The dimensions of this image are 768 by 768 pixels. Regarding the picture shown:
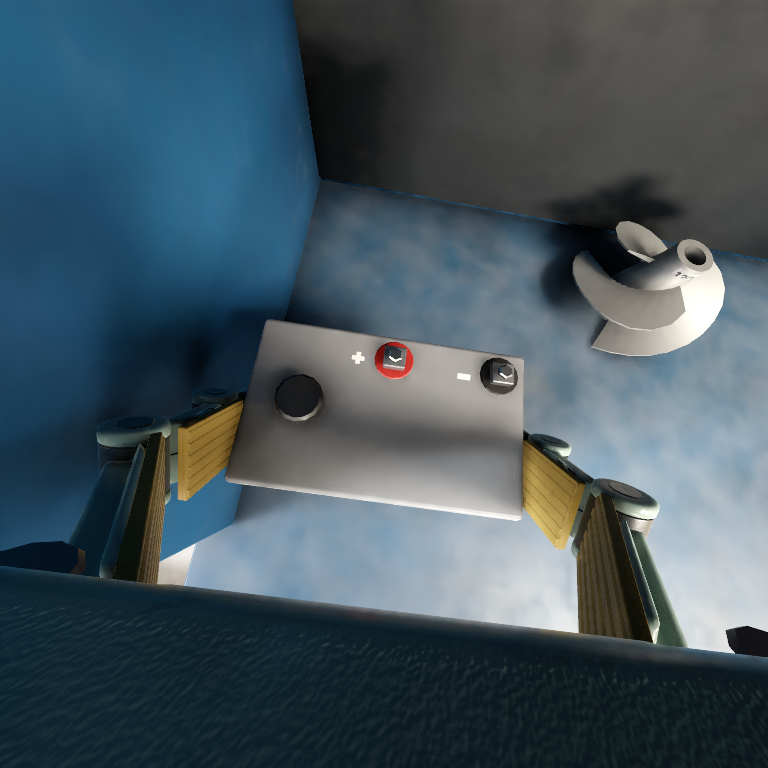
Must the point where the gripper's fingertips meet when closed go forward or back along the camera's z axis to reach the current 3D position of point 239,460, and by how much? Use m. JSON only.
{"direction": "back", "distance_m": 0.054}

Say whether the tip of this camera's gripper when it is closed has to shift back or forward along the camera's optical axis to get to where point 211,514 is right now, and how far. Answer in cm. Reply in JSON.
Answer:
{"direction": "forward", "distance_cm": 2.6}

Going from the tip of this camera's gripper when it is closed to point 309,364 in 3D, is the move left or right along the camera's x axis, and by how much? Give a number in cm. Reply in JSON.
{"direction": "left", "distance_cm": 3.9}

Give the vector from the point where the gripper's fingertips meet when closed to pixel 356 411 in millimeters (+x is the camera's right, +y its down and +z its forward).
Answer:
(-13, -12, -44)

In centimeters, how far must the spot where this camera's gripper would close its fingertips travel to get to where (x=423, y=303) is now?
19.3

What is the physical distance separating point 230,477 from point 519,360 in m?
0.17

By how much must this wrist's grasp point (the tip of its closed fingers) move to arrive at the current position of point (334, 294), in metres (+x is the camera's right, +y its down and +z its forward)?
(-0.056, -0.130, 0.137)

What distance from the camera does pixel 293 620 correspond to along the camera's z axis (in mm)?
26

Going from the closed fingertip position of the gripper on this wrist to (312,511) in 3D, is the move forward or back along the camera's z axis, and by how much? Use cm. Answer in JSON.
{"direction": "forward", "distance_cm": 7.9}

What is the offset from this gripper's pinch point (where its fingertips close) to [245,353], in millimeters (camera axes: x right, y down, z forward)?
(-112, -52, 40)

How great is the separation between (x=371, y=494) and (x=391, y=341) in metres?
0.08

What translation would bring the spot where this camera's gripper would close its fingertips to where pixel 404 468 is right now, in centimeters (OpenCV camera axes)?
(1.2, 1.6, -5.0)

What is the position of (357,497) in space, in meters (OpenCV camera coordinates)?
(-0.013, 0.056, 0.144)

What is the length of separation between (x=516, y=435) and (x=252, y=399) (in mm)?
142

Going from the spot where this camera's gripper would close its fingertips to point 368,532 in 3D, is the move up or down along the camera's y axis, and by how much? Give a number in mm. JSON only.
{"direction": "down", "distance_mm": 114}

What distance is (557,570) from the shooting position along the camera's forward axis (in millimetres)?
281

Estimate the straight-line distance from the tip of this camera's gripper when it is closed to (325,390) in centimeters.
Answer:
5.7

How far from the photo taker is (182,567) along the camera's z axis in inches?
39.01

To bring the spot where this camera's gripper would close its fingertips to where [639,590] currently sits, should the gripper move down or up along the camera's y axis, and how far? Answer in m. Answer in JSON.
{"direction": "down", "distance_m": 0.021}

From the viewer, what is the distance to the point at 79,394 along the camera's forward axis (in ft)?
0.35
